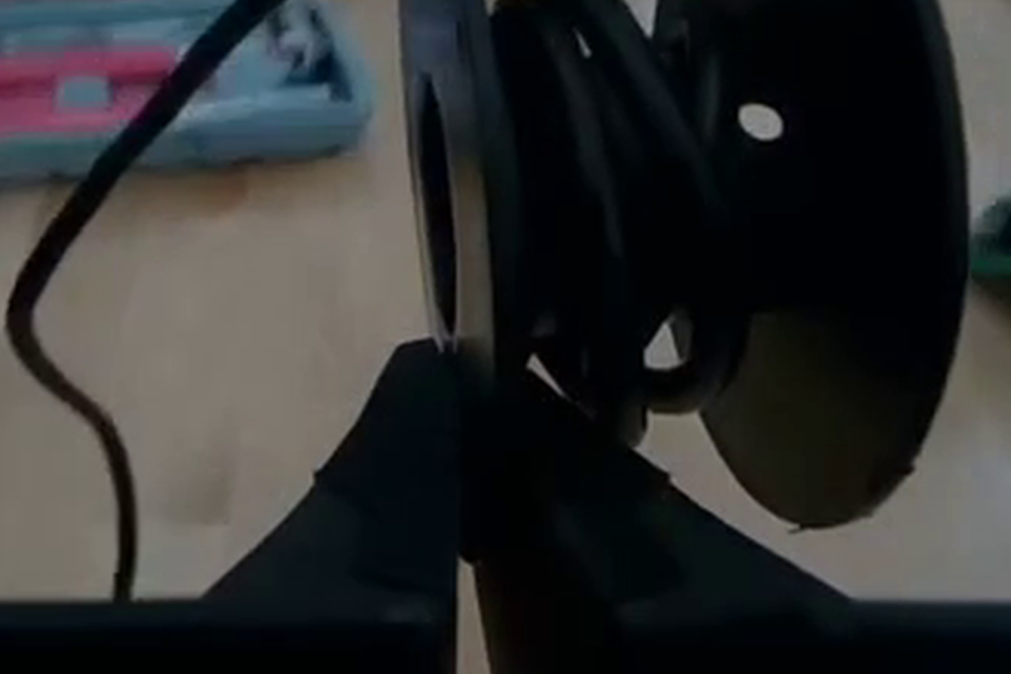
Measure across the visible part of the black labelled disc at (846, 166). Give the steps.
True size ≈ 2.3 cm
Endpoints: (720, 184), (963, 151)
Size in pixels = √((963 − 720)² + (184 − 151)²) = 245 px
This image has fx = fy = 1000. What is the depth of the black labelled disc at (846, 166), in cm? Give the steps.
Depth = focal length × true size / size in pixels = 1000 × 2.3 / 245 = 9.4 cm
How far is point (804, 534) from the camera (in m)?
0.312
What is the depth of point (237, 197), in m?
0.430
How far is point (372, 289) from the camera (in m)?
0.390
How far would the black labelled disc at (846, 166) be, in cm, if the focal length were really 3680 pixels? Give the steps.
Depth = focal length × true size / size in pixels = 3680 × 2.3 / 245 = 34.5 cm
